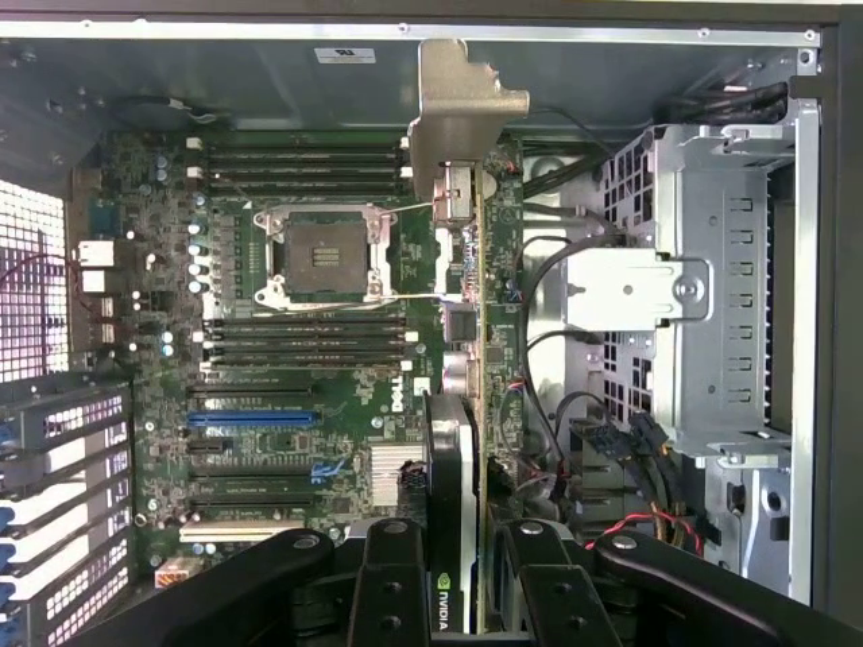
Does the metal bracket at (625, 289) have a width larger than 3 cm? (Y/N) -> Y
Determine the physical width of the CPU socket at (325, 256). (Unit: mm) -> 86
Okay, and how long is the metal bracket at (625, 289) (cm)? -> 8.3
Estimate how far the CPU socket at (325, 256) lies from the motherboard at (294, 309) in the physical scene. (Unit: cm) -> 4.4
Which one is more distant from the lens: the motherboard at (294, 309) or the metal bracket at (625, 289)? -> motherboard
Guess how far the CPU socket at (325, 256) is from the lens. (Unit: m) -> 0.382
